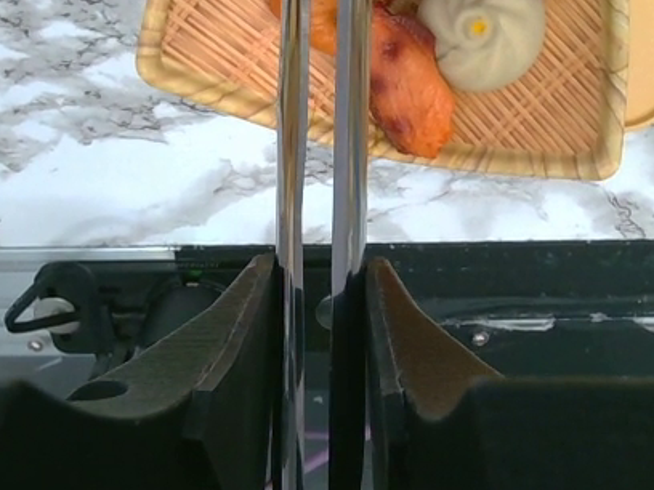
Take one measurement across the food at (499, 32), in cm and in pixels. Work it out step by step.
Physical span ≈ 5.0 cm
Edge pixels: (431, 32), (544, 32)
Apparent span = 544 - 431 = 113 px
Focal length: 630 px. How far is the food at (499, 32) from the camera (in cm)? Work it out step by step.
Distance from the camera = focal length × physical span / apparent span = 630 × 5.0 / 113 = 27.9 cm
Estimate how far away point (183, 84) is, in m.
0.291
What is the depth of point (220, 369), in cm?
8.1
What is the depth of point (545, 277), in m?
0.408
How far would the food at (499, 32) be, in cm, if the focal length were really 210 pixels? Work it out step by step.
Distance from the camera = focal length × physical span / apparent span = 210 × 5.0 / 113 = 9.3 cm
